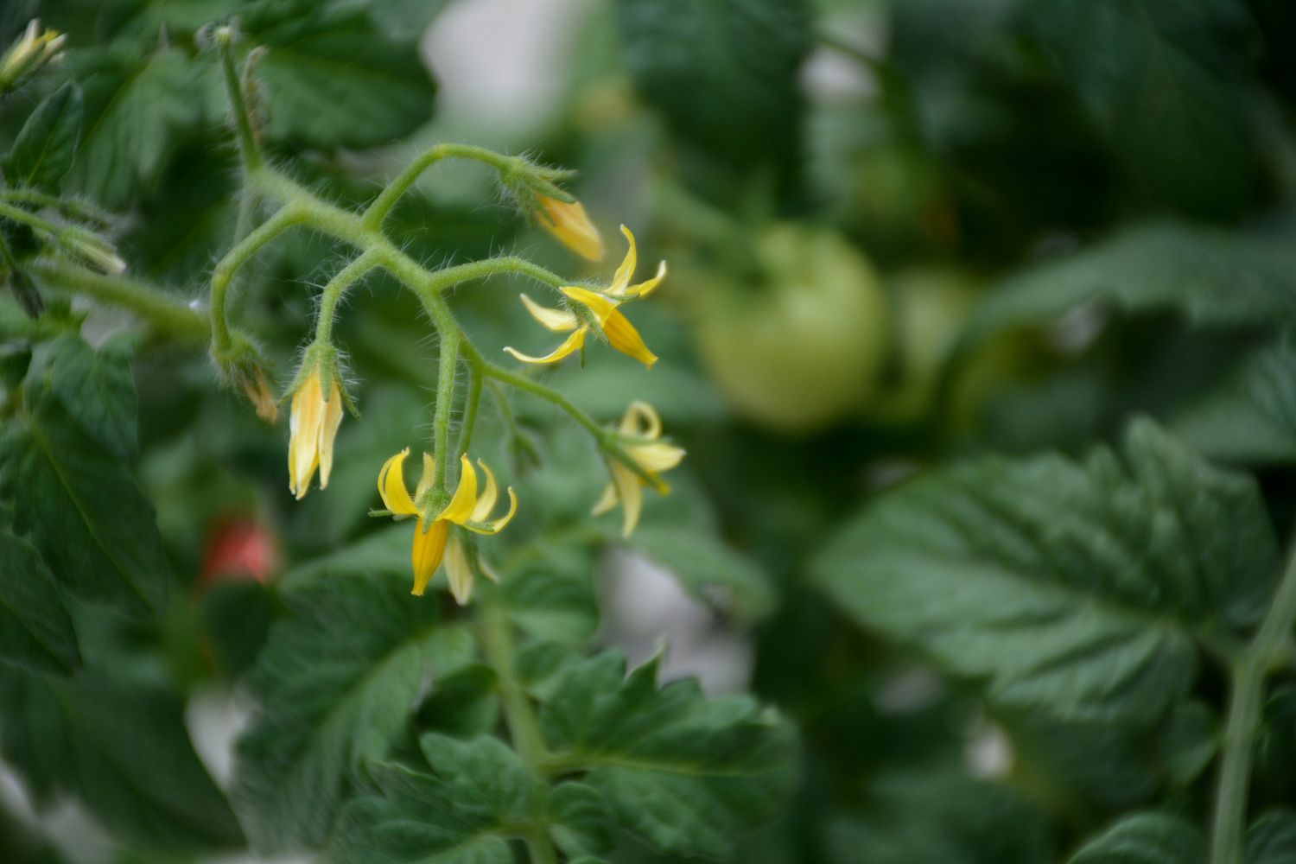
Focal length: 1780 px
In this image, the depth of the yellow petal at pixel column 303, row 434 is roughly 21.9 centimetres.
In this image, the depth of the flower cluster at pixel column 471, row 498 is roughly 21.7 centimetres.
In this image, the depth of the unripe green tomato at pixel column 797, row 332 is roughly 36.2 centimetres.
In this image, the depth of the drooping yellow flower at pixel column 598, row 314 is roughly 22.3 centimetres.
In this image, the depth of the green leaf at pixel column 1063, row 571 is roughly 28.3 centimetres.
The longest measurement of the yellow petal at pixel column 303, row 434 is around 1.6 centimetres.
